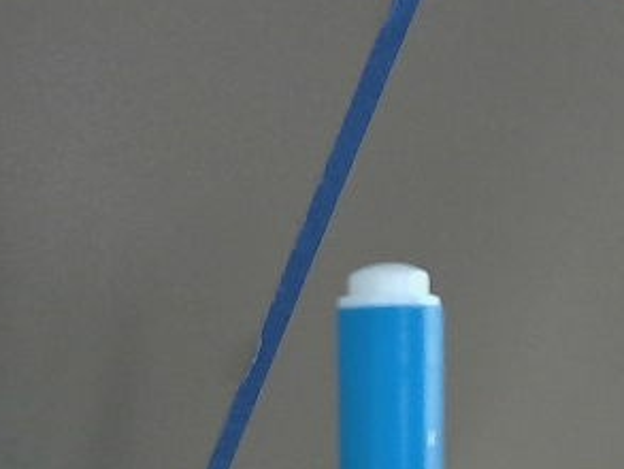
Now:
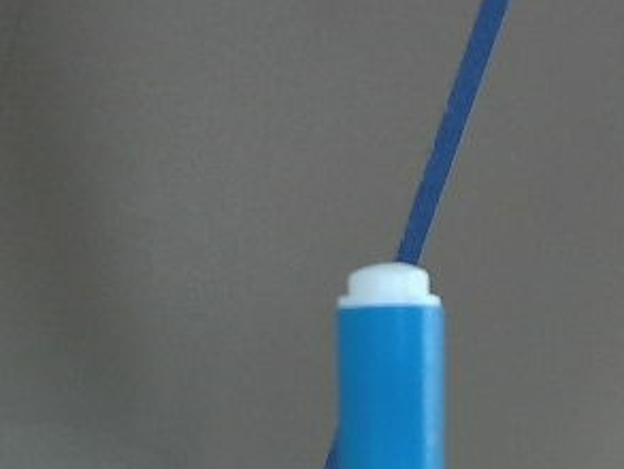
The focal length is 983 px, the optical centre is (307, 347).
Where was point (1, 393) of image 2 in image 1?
out of view
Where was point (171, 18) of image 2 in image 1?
[35, 71]
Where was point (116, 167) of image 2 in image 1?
out of view
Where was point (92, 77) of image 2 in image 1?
out of view
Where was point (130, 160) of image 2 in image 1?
out of view
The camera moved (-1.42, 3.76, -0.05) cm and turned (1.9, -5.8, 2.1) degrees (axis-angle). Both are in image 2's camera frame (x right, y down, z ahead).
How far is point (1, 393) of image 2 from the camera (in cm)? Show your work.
In image 1: out of view, so can't triangulate
Depth by eye ≈ 42.3 cm
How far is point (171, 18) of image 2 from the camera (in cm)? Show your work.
In image 1: (35, 71)
Lens distortion: small
Without the rotation = (35, 71) rotated by (-1.9, 5.8, -2.1) degrees = (132, 120)
Parallax in y = 120 − 18 = 102 px
Pixels from centre = 120 − 347 = -227 px
Depth = (focal length × move down − pixels from centre × move ahead) ÷ parallax = (983 × 3.76 − (-227) × (-0.05)) ÷ 102 = (3696.08 − 11.35) ÷ 102 = 3684.73 ÷ 102 = 36.1 cm
